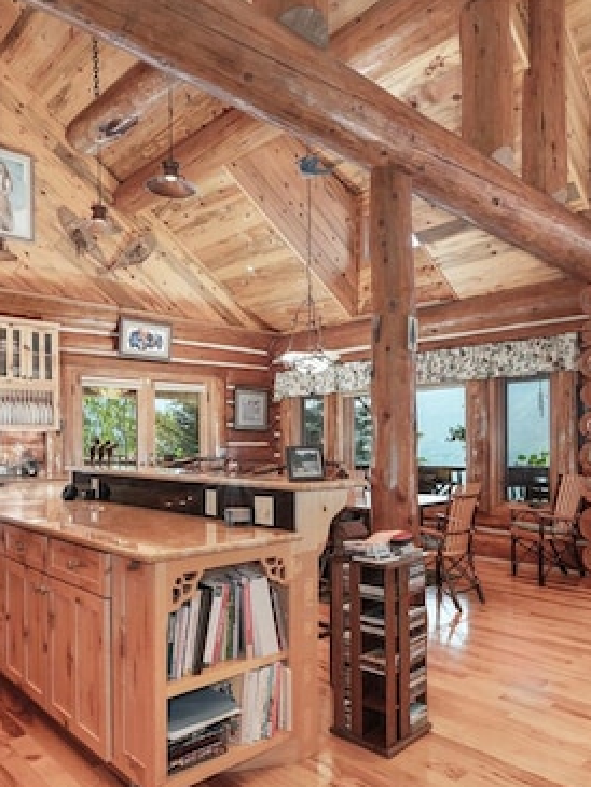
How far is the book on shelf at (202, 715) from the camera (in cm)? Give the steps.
Endpoints: (166, 732), (239, 705)
Physical size ≈ 29.3 cm
Apparent size = √((239 − 166)² + (732 − 705)²) = 78 px
Focal length ≈ 600 px
Distance = focal length × physical size ÷ apparent size = 600 × 29.3 ÷ 78 = 225.4 cm
